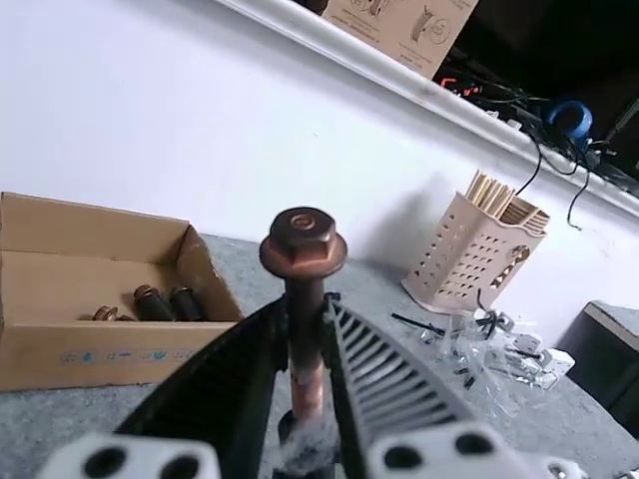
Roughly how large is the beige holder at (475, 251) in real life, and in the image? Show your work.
Physical span: about 15.2 cm
Edge pixels: (439, 311), (497, 219)
Apparent span = sqrt((497 - 439)^2 + (311 - 219)^2) = 109 px
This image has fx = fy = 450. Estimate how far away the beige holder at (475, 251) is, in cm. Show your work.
Depth = focal length * physical span / apparent span = 450 * 15.2 / 109 = 62.8 cm
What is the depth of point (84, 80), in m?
0.39
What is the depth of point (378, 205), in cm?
63.2
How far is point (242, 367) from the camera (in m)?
0.10
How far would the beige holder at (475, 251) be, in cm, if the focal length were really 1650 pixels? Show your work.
Depth = focal length * physical span / apparent span = 1650 * 15.2 / 109 = 230.1 cm
